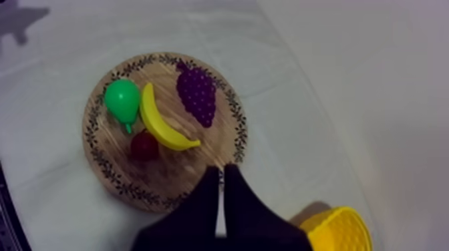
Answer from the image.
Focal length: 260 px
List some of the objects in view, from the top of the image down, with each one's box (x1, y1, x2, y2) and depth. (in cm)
1. round wooden board: [83, 53, 248, 212], 42.2 cm
2. purple toy grapes: [176, 61, 216, 128], 45.1 cm
3. green toy pear: [105, 79, 140, 134], 39.5 cm
4. yellow toy banana: [140, 83, 200, 151], 42.0 cm
5. red toy apple: [130, 130, 159, 162], 39.8 cm
6. yellow plastic basket: [300, 207, 372, 251], 48.6 cm

